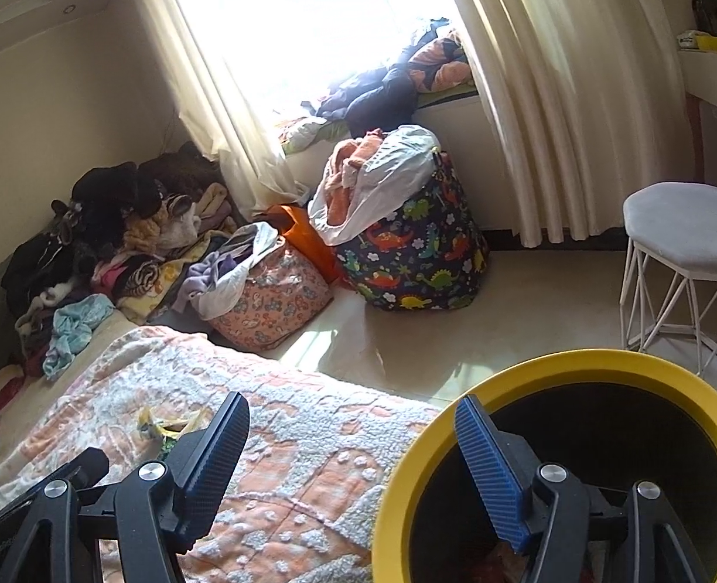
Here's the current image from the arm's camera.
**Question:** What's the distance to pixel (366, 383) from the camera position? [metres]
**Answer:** 1.113

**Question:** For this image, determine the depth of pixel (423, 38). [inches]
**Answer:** 45.6

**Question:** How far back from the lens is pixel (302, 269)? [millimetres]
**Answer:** 1573

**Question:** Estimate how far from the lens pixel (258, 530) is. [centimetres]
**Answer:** 24.4

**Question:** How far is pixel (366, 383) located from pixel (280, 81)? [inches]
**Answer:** 75.7

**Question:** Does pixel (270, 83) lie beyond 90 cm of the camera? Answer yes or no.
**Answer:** Yes.

